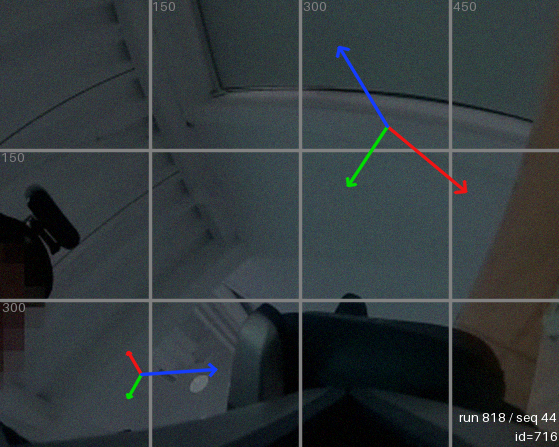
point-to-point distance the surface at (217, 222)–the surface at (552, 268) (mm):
1982
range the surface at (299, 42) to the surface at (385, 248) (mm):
917
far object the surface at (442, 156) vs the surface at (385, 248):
surface at (385, 248)
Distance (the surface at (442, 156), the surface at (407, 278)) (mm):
604
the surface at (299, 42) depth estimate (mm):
961
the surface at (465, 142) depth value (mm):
564
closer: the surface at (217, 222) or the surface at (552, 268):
surface at (552, 268)
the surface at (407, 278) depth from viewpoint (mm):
1033
